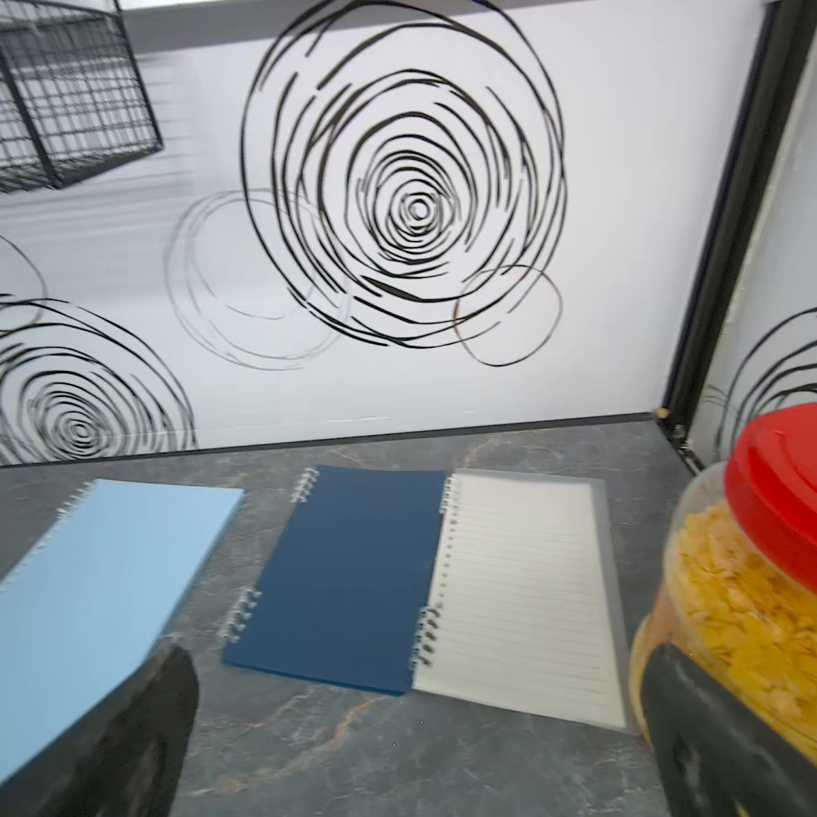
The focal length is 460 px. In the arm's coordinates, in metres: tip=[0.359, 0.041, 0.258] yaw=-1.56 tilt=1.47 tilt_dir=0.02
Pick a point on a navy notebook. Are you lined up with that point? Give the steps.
Navy notebook: pixel (331, 608)
Where the gripper would land if lowered vertically: below the picture
Error right in the picture ≈ -0.094 m
Error up in the picture ≈ 0.184 m
Picture right, in the arm's axes = (cos(yaw), sin(yaw)) = (cos(-1.56), sin(-1.56)) = (0.011, -1.000)
Picture up, in the arm's axes = (-sin(yaw), cos(yaw)) = (1.000, 0.011)
Move = error right × picture right + error up × picture up = -0.094 × (0.011, -1.000) + 0.184 × (1.000, 0.011) = (0.183, 0.096) m
Target = tip + move = (0.359, 0.041) + (0.183, 0.096) = (0.542, 0.137) m
Distance to move = √(0.183² + 0.096²) = 0.207 m
Lined up (within 0.02 m)? 0.207 ≥ 0.02, so no
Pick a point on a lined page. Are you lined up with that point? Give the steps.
Lined page: pixel (522, 645)
Where the gripper would land if lowered vertically: below the picture
Error right in the picture ≈ 0.058 m
Error up in the picture ≈ 0.148 m
Picture right, in the arm's axes = (cos(yaw), sin(yaw)) = (cos(-1.56), sin(-1.56)) = (0.011, -1.000)
Picture up, in the arm's axes = (-sin(yaw), cos(yaw)) = (1.000, 0.011)
Move = error right × picture right + error up × picture up = 0.058 × (0.011, -1.000) + 0.148 × (1.000, 0.011) = (0.149, -0.056) m
Target = tip + move = (0.359, 0.041) + (0.149, -0.056) = (0.508, -0.015) m
Distance to move = √(0.149² + (-0.056)²) = 0.159 m
Lined up (within 0.02 m)? 0.159 ≥ 0.02, so no
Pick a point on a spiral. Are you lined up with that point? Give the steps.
Spiral: pixel (404, 151)
Where the gripper would land if lowered vertically: below the picture
Error right in the picture ≈ -0.018 m
Error up in the picture ≈ 0.439 m
Picture right, in the arm's axes = (cos(yaw), sin(yaw)) = (cos(-1.56), sin(-1.56)) = (0.011, -1.000)
Picture up, in the arm's axes = (-sin(yaw), cos(yaw)) = (1.000, 0.011)
Move = error right × picture right + error up × picture up = -0.018 × (0.011, -1.000) + 0.439 × (1.000, 0.011) = (0.439, 0.023) m
Target = tip + move = (0.359, 0.041) + (0.439, 0.023) = (0.798, 0.064) m
Distance to move = √(0.439² + 0.023²) = 0.440 m
Lined up (within 0.02 m)? 0.440 ≥ 0.02, so no
